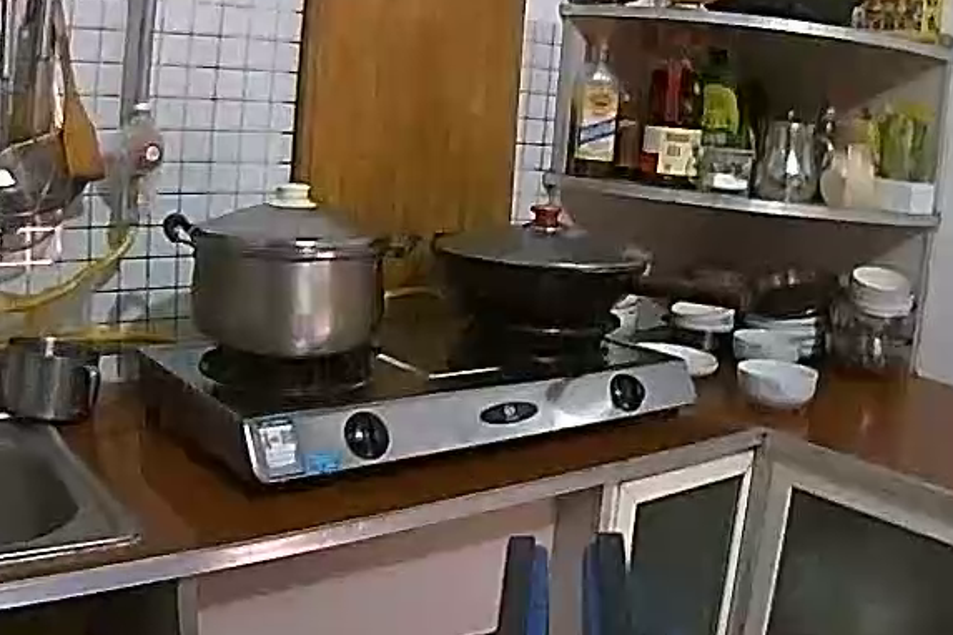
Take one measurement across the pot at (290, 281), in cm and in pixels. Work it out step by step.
Physical size ≈ 24.8 cm
Opposite edges: (191, 301), (386, 250)
Size in the image = √((386 - 191)² + (301 - 250)²) = 202 px
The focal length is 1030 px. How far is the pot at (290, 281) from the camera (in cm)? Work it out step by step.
Distance from the camera = focal length · physical size / size in the image = 1030 · 24.8 / 202 = 126.5 cm
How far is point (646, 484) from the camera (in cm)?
138.2
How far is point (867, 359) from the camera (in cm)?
188.5
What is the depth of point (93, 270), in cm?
133.5
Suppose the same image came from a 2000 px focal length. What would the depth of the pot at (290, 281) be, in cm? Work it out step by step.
Distance from the camera = focal length · physical size / size in the image = 2000 · 24.8 / 202 = 245.5 cm
